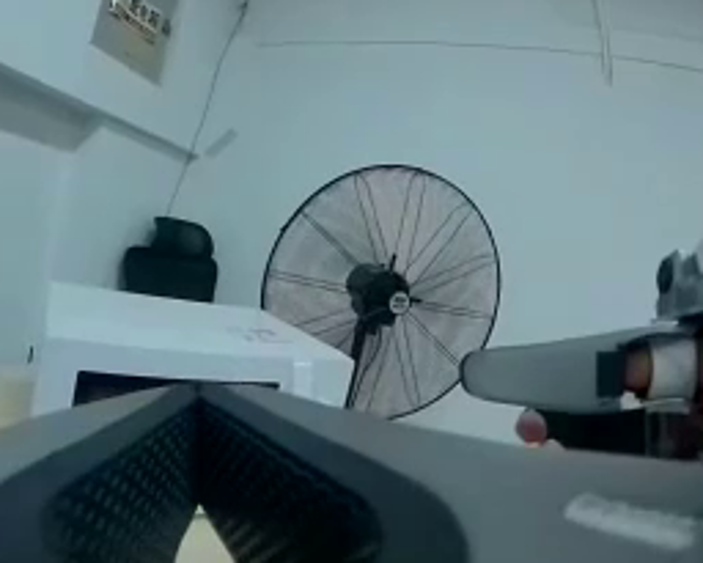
Would you say pixel (495, 102) lies more than 4.5 feet from where the camera is?
(a) Yes
(b) No
a
Would you say pixel (396, 319) lies more than 2 feet from where the camera is?
(a) No
(b) Yes
b
Would you say pixel (350, 273) lies more than 3 feet from where the camera is?
(a) No
(b) Yes
b
Would you say pixel (539, 141) lies more than 2.5 feet from where the camera is?
(a) Yes
(b) No
a
Would you say pixel (361, 262) lies more than 6 feet from where the camera is?
(a) No
(b) Yes
a
Would you say pixel (432, 133) lies more than 2.7 feet from where the camera is?
(a) No
(b) Yes
b
